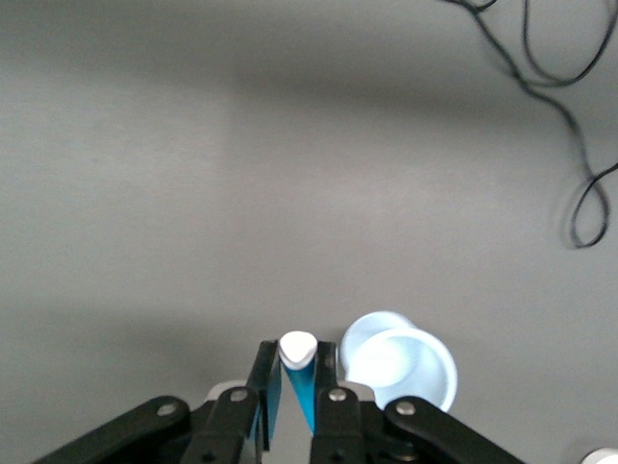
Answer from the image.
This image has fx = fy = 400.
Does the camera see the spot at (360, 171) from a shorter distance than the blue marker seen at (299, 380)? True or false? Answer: false
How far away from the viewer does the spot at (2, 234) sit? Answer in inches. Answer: 16.9
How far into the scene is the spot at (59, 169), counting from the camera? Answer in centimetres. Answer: 42.8
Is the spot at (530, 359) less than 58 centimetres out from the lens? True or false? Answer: true
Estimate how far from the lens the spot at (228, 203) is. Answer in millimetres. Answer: 428
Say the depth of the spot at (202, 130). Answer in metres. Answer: 0.427
